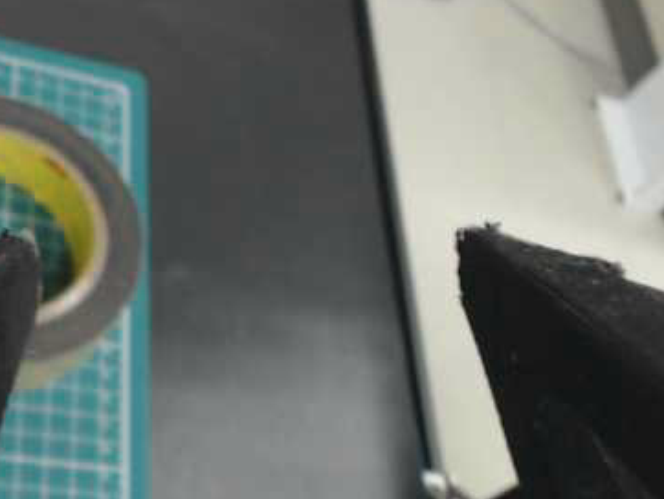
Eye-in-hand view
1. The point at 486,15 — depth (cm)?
204.7
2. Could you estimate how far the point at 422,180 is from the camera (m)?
1.740
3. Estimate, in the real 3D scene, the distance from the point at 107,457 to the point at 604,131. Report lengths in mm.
1712
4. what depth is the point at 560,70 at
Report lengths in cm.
206.3
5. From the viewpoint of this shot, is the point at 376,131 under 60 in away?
Yes.
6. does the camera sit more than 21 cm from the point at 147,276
Yes.
